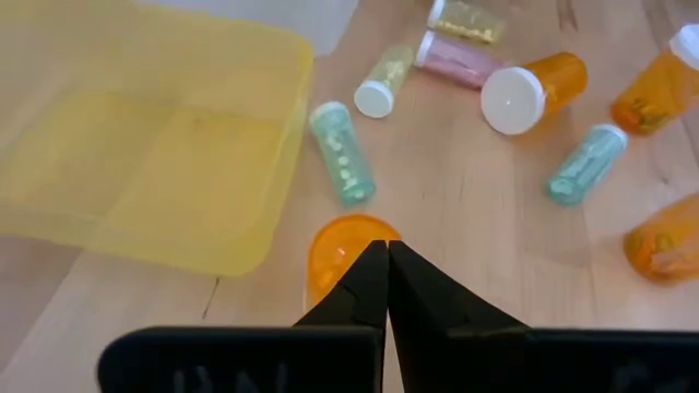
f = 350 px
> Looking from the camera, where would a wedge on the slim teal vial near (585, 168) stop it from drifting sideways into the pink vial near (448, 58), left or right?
Left.
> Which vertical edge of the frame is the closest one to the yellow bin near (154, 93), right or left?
Left.
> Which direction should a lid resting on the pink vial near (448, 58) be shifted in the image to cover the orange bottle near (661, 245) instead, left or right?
Right.
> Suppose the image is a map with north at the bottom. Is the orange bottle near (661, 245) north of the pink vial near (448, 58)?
Yes.
